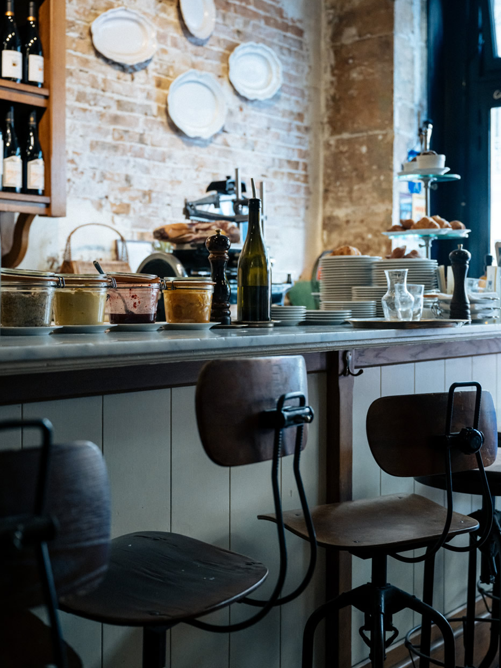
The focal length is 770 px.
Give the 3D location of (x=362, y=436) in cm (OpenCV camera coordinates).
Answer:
(30, 28, 207)

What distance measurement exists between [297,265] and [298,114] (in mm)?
973

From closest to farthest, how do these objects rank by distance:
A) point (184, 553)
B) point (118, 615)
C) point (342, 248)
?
point (118, 615)
point (184, 553)
point (342, 248)

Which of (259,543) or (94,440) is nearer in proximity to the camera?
(94,440)

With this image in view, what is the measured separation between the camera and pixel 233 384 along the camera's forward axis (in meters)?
1.11

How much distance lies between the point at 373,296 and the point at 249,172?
2.14 metres

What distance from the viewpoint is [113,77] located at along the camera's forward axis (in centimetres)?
383

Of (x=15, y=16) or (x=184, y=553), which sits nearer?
(x=184, y=553)

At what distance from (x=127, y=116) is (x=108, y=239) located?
2.13 feet

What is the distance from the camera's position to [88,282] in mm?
1495

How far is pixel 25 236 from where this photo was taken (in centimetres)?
322

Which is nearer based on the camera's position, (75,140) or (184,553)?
(184,553)

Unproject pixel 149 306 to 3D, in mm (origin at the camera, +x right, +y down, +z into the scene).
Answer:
(-224, -62, 1704)

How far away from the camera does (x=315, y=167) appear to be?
511cm

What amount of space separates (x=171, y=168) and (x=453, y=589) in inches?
103

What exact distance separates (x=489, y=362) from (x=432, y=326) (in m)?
0.74

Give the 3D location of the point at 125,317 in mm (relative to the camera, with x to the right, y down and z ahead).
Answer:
(-275, -37, 1687)

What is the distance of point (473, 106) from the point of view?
5.04 m

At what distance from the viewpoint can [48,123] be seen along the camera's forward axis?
300 cm

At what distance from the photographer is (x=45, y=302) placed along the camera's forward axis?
1.42 meters

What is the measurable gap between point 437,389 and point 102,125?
7.46ft

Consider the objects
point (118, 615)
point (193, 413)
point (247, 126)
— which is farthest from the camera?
point (247, 126)

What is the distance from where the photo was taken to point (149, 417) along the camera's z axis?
1.53m
